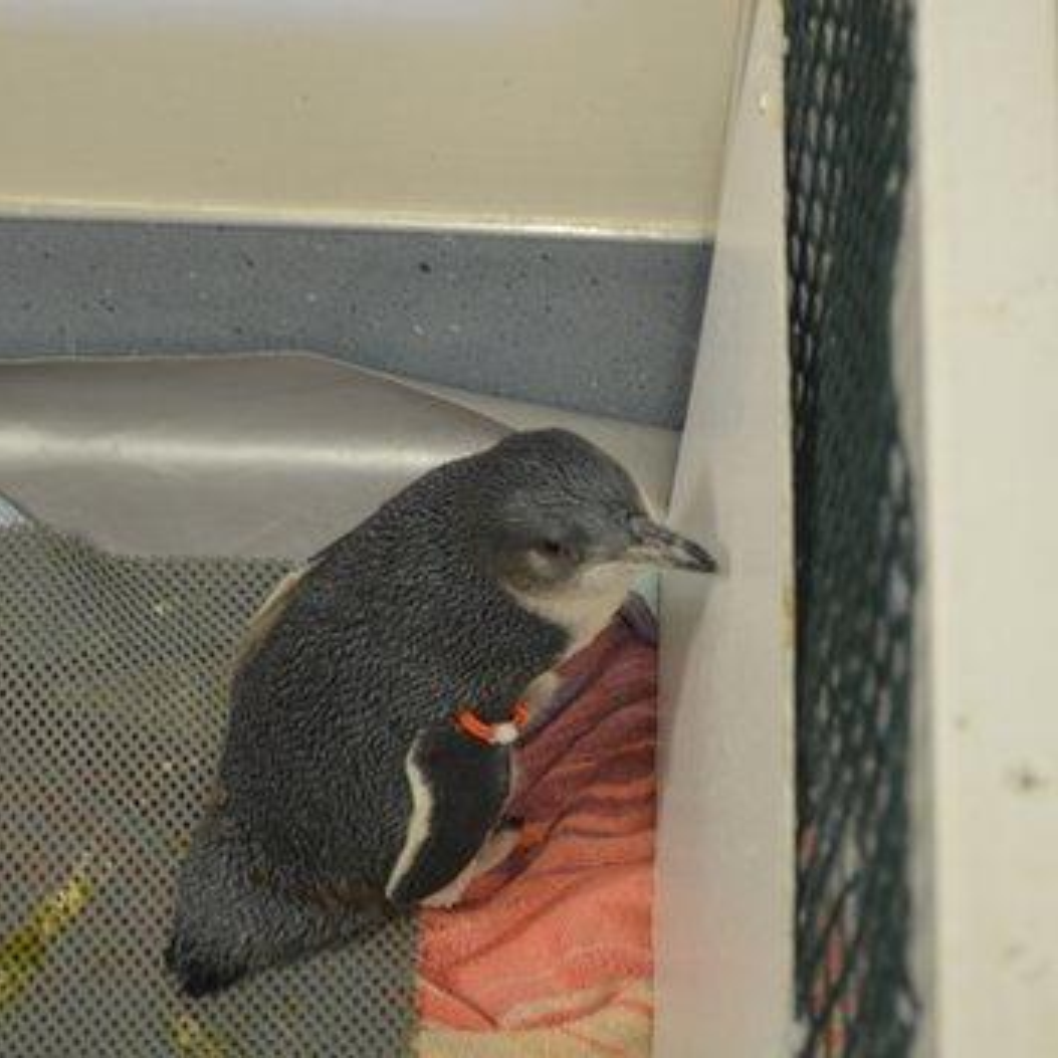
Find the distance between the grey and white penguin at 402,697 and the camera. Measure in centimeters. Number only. 149
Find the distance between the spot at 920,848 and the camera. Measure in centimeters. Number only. 116
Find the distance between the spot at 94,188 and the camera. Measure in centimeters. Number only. 170
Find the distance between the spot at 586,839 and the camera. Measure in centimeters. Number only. 166
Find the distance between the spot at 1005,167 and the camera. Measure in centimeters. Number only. 122
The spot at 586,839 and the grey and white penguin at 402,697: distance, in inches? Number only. 8
